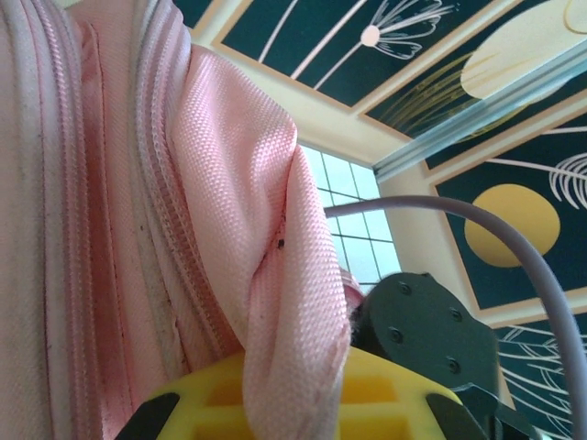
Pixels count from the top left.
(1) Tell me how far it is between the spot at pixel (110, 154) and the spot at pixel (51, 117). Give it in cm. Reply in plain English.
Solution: The actual distance between the spot at pixel (110, 154) and the spot at pixel (51, 117) is close to 2.4 cm.
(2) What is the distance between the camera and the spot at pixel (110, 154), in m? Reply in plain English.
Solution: Measured from the camera, the spot at pixel (110, 154) is 0.115 m away.
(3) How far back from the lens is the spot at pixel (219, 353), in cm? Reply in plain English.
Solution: The spot at pixel (219, 353) lies at roughly 9.5 cm from the camera.
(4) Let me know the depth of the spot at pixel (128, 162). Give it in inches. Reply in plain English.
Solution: In camera coordinates, the spot at pixel (128, 162) has a depth of 4.3 in.
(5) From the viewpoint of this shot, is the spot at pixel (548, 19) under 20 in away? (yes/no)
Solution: no
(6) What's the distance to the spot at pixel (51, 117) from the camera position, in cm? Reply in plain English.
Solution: The spot at pixel (51, 117) has a depth from the camera of 11.8 cm.
